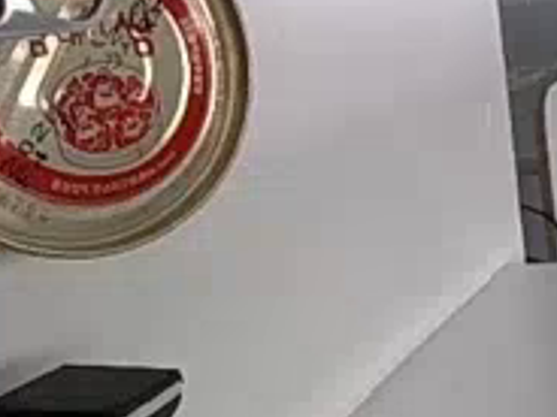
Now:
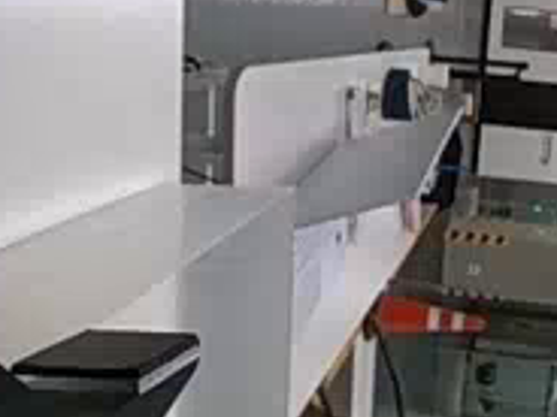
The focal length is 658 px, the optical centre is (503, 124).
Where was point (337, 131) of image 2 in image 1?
out of view
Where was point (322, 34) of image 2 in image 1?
out of view
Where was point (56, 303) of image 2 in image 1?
out of view
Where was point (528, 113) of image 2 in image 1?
out of view
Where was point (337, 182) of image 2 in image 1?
out of view
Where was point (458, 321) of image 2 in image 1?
out of view
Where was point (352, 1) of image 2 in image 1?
out of view
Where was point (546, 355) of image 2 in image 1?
out of view
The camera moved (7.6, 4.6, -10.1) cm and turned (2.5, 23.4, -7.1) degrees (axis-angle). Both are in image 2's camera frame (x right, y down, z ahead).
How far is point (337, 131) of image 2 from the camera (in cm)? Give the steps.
Same point in image 1: out of view, so can't triangulate
Depth ≈ 118.1 cm
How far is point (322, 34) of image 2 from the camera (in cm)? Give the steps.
Same point in image 1: out of view, so can't triangulate
Depth ≈ 348.4 cm
